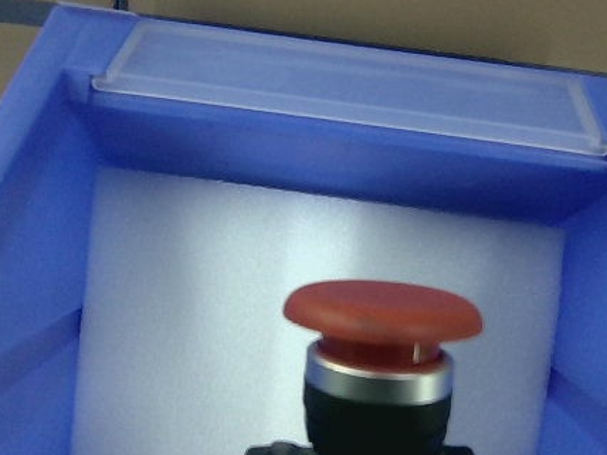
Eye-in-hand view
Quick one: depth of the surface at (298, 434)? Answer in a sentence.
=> The distance from the camera to the surface at (298, 434) is 248 millimetres.
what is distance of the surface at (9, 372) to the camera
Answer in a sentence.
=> The surface at (9, 372) sits 189 millimetres from the camera.
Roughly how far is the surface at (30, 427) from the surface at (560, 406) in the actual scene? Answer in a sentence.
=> A straight line from the surface at (30, 427) to the surface at (560, 406) would be 181 millimetres long.
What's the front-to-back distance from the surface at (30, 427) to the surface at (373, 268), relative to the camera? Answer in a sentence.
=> Compared with the surface at (30, 427), the surface at (373, 268) is farther from the lens by 33 millimetres.
